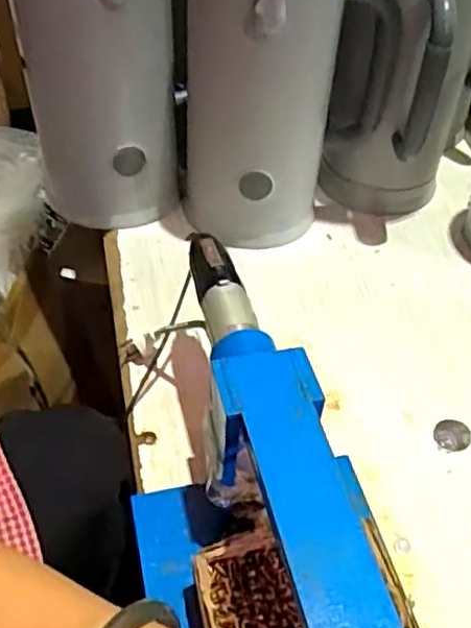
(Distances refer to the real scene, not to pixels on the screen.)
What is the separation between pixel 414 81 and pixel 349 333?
0.294m

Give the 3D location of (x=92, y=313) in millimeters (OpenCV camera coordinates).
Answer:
(-301, 2, 1448)

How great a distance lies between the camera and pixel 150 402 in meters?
0.655

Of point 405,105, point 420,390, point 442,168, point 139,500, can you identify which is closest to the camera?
point 139,500

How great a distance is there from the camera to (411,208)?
89.4cm

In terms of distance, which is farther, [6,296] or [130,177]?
[6,296]

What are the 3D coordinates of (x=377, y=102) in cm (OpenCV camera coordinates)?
(17.2, -25.2, 80.0)

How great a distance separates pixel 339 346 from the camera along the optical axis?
0.704 metres

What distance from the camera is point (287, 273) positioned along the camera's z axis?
0.766m

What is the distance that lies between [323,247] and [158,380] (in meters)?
0.279

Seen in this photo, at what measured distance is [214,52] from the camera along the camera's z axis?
2.282ft

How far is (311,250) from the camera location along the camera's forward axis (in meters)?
0.809

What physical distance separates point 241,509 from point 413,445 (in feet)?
0.632

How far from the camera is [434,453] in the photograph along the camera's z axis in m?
0.631

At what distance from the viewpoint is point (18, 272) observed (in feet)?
2.915

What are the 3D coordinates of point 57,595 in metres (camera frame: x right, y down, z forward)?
(-0.085, 0.136, 0.321)

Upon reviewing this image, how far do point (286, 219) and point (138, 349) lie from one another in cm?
26.0

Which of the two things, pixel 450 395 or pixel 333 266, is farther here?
pixel 333 266

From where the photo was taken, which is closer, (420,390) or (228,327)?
(228,327)

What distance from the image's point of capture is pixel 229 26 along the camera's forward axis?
0.655 meters

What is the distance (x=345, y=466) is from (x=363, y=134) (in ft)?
1.360

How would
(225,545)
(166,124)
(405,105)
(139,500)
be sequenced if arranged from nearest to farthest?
(225,545) → (139,500) → (405,105) → (166,124)

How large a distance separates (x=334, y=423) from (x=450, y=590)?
0.619 feet
